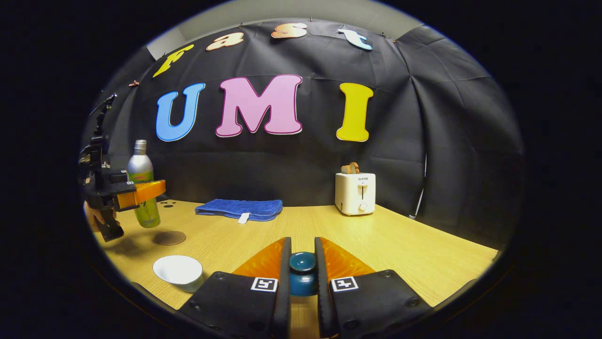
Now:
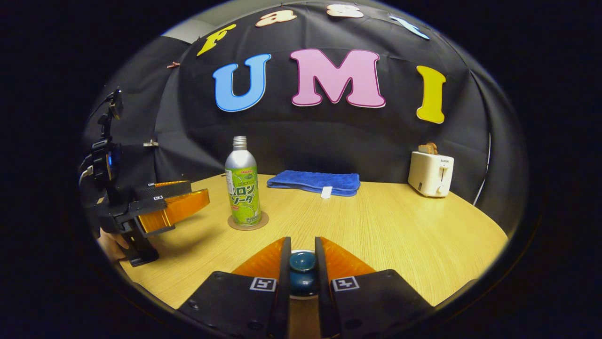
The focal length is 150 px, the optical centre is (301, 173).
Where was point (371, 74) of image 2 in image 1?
[290, 99]
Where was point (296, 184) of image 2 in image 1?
[219, 211]
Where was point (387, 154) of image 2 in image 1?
[307, 177]
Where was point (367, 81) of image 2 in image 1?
[285, 107]
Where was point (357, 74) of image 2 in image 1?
[276, 101]
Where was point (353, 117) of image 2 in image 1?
[272, 144]
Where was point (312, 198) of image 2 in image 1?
[230, 224]
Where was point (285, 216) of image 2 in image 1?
[201, 239]
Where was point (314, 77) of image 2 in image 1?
[236, 107]
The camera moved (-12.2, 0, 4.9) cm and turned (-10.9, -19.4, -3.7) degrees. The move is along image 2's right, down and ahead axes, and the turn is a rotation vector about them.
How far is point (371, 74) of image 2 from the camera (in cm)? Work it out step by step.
Match in image 1: (290, 99)
Lens distortion: too large to triangulate
Estimated depth ≈ 43.7 cm
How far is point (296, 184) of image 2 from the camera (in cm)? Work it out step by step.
Match in image 1: (219, 211)
Lens distortion: too large to triangulate
Estimated depth ≈ 60.9 cm
